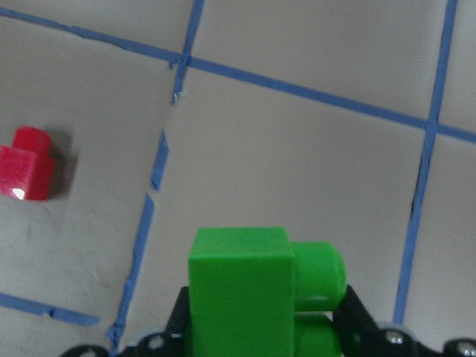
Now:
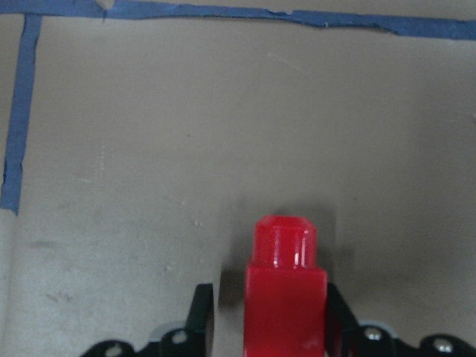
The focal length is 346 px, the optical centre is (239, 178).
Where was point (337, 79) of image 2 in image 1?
[90, 68]
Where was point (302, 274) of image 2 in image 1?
[24, 153]
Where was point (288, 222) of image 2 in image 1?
[31, 131]
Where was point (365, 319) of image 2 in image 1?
[77, 196]
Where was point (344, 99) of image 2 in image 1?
[92, 80]
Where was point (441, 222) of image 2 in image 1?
[128, 152]
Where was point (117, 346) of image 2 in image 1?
on the gripper
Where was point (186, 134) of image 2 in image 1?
[2, 82]
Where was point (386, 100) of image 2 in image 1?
[114, 84]
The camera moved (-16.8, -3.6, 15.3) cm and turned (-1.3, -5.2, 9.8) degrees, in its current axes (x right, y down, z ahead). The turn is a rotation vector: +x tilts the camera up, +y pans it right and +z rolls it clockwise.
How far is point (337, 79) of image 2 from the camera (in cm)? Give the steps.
Match in image 1: (90, 68)
Lens distortion: small
Without the rotation = (90, 68) rotated by (1.3, 5.2, -9.8) degrees = (109, 87)
Disparity in x = 109 - 337 = -228 px
Pixels from centre = 109 - 239 = -130 px
Depth = (focal length · move right - pixels from centre · move ahead) / disparity = (346 · (-16.8) - (-130) · 15.3) / (-228) = (-5812.8 - (-1989)) / (-228) = -3823.8 / (-228) = 16.8 cm
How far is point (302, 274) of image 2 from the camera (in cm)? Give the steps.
Match in image 1: (24, 153)
Lens distortion: small
Without the rotation = (24, 153) rotated by (1.3, 5.2, -9.8) degrees = (63, 179)
Disparity in x = 63 - 302 = -239 px
Pixels from centre = 63 - 239 = -176 px
Depth = (focal length · move right - pixels from centre · move ahead) / disparity = (346 · (-16.8) - (-176) · 15.3) / (-239) = (-5812.8 - (-2692.8)) / (-239) = -3120 / (-239) = 13.1 cm
